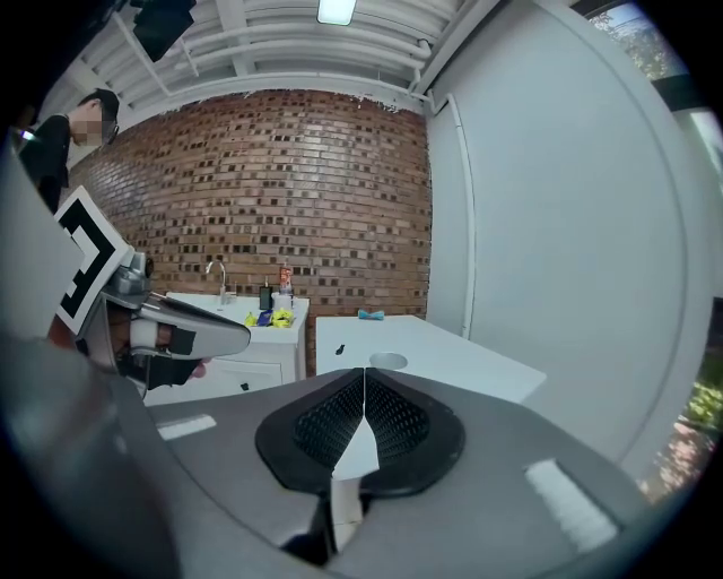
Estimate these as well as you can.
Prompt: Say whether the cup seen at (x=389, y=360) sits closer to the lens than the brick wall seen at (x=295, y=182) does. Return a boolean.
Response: true

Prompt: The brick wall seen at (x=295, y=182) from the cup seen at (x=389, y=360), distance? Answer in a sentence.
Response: A string stretched from the brick wall seen at (x=295, y=182) to the cup seen at (x=389, y=360) would measure 1134 mm.

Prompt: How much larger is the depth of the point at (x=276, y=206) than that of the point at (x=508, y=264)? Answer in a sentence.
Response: The extra depth of the point at (x=276, y=206) over the point at (x=508, y=264) is 315 mm.

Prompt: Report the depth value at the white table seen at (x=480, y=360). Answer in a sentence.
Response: The white table seen at (x=480, y=360) appears at a camera distance of 457 mm.

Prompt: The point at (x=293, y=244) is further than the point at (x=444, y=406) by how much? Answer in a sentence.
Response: The range offset of the point at (x=293, y=244) beyond the point at (x=444, y=406) is 925 mm.

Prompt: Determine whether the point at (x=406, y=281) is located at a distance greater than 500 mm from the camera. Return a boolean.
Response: true

